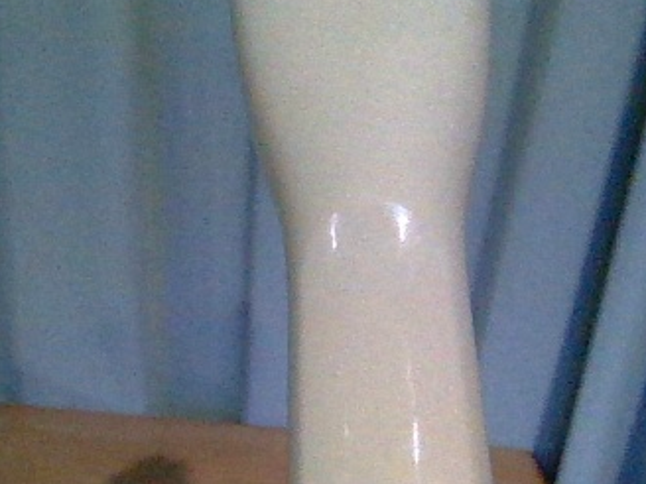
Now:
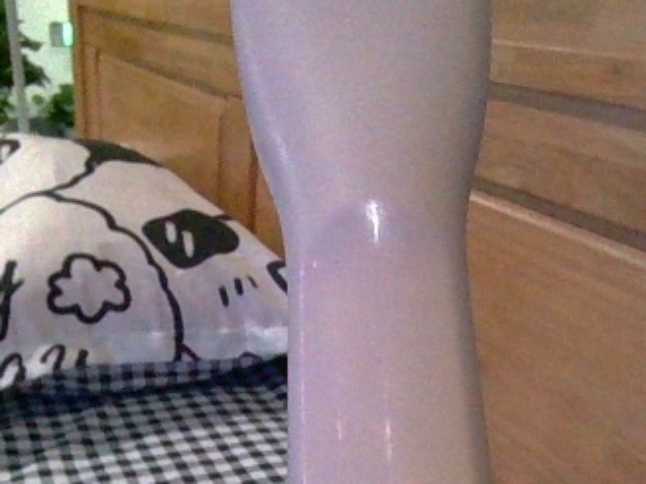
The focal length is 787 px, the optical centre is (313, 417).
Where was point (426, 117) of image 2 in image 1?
[446, 109]
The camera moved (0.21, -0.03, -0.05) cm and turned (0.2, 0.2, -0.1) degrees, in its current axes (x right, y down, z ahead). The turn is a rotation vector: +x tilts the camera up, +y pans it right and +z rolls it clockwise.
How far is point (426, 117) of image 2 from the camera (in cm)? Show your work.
Same point in image 1: (446, 109)
Lens distortion: small
Without the rotation = (446, 109) rotated by (-0.2, -0.2, 0.1) degrees = (444, 113)
Disparity in x = 444 - 426 = 18 px
Pixels from centre = 444 - 313 = 131 px
Depth = (focal length · move right - pixels from centre · move ahead) / disparity = (787 · 0.21 - 131 · (-0.05)) / 18 = (165.27 - (-6.55)) / 18 = 171.82 / 18 = 9.5 cm
